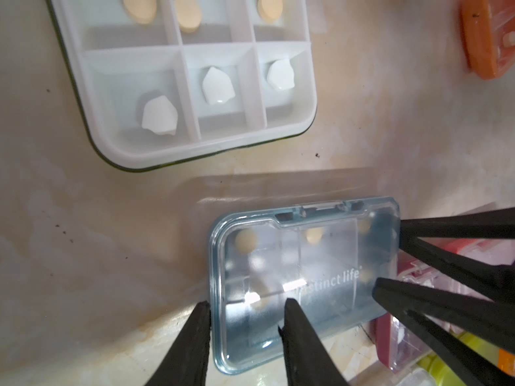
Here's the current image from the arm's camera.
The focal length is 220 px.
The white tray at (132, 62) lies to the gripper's left.
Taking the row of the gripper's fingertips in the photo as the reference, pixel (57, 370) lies below it.
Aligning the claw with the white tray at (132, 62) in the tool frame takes 37 mm left and 91 mm up.
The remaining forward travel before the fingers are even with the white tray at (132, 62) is 23 mm.
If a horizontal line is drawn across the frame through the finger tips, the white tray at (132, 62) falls above it.
